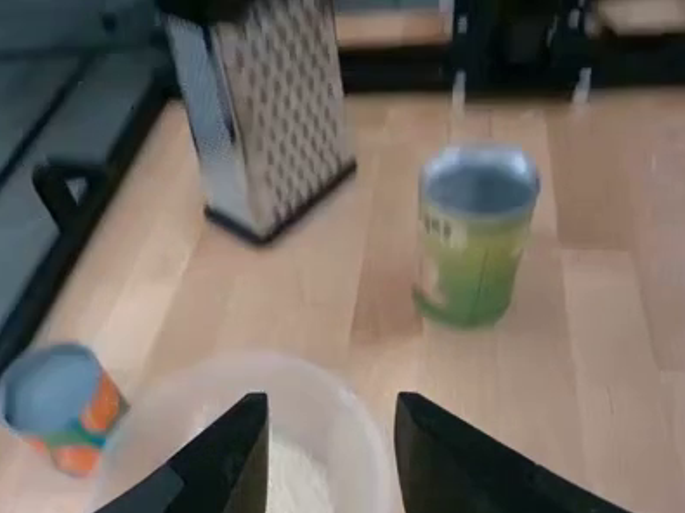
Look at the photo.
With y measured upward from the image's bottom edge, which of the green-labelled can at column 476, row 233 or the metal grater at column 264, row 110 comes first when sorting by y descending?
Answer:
the metal grater
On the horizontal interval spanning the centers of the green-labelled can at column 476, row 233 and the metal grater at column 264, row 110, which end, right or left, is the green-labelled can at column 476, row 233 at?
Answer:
right
